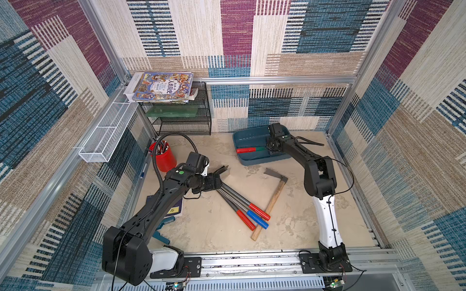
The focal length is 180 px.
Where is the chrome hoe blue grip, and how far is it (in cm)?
(257, 219), 82.4 cm
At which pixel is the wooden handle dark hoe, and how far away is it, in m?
(284, 179), 0.985 m
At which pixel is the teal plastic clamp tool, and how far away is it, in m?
(156, 234), 0.820 m
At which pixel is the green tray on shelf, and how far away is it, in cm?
(154, 110), 101.0 cm
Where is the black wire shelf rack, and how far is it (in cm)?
(165, 126), 121.1 cm
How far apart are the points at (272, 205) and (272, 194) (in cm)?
6.3
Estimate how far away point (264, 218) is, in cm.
83.9
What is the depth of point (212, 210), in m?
0.910
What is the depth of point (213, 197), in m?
0.950
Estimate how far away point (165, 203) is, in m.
0.493
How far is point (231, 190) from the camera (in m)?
0.901
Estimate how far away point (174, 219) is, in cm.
87.5
